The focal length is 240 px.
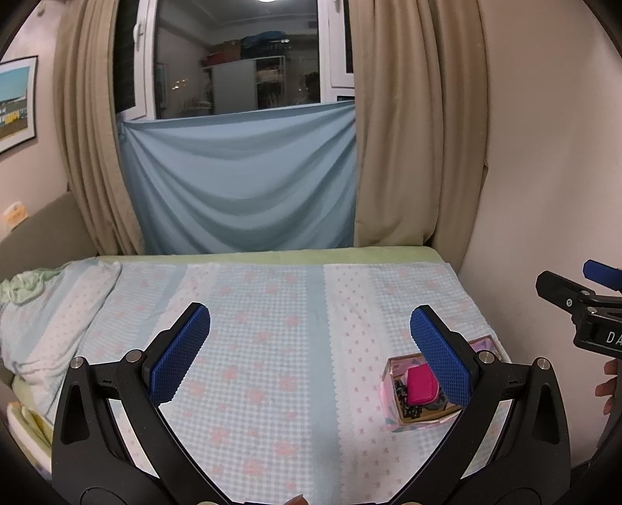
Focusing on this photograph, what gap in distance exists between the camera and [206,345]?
0.632m

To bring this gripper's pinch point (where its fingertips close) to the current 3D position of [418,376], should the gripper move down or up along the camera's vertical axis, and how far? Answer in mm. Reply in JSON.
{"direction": "down", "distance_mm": 259}

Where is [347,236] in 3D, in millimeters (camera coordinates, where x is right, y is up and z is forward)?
(182, 44, 1180)

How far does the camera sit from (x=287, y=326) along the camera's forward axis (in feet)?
2.344

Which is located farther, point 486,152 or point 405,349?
point 486,152

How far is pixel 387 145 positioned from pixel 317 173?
1.111 feet

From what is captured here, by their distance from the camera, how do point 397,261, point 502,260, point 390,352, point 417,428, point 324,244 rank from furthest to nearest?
point 324,244 → point 397,261 → point 502,260 → point 390,352 → point 417,428

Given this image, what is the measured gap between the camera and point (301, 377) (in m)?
0.557

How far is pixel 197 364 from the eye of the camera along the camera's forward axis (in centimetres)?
56.7

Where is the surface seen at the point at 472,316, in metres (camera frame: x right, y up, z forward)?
(0.578, -0.254, 0.685)

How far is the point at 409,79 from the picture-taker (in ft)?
2.232

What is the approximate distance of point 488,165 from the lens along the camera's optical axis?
776 millimetres

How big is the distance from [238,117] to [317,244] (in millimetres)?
724

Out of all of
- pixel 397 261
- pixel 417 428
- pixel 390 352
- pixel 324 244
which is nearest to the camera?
pixel 417 428

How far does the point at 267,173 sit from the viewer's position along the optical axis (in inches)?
40.61

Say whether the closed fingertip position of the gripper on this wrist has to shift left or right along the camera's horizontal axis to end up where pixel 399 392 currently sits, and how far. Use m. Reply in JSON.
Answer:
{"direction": "right", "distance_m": 0.202}

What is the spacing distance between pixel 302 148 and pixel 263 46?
22.00 inches

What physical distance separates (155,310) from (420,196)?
112.7cm

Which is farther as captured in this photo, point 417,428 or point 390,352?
point 390,352

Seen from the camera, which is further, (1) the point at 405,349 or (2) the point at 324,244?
(2) the point at 324,244

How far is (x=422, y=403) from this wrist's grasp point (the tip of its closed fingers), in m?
0.469

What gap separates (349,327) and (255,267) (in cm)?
49.5

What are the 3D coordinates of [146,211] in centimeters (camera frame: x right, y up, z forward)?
(-88.4, 18.4, 105.5)

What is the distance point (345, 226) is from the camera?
1157 millimetres

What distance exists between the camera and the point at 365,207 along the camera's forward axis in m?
0.945

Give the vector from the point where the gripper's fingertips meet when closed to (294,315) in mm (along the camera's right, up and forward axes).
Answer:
(-55, -197, 629)

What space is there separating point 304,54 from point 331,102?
0.940ft
